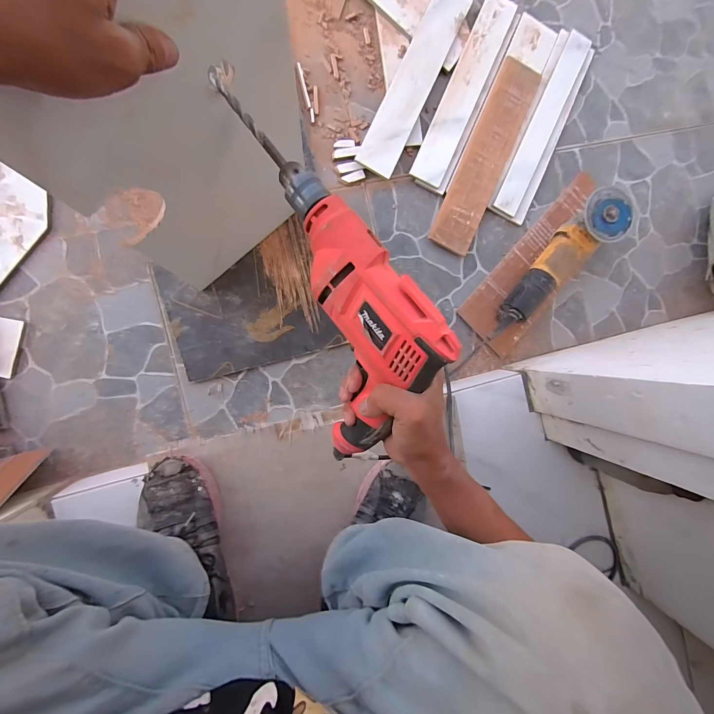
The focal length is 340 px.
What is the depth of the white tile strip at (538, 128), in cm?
66.7
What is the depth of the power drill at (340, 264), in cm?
29.8
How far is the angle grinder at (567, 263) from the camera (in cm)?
62.8
